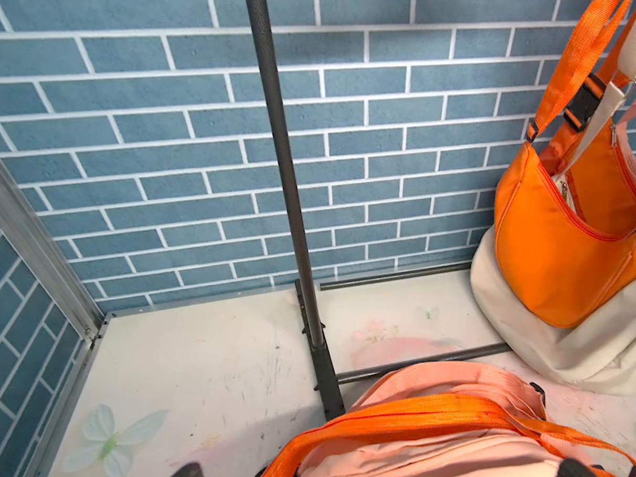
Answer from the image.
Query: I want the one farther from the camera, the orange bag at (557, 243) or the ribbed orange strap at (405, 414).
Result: the orange bag
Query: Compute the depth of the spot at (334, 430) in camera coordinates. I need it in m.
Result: 0.345 meters
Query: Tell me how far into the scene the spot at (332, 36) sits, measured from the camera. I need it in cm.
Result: 46.7 centimeters
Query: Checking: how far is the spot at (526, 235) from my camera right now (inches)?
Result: 19.2 inches
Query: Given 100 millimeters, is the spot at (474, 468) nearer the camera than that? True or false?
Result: false
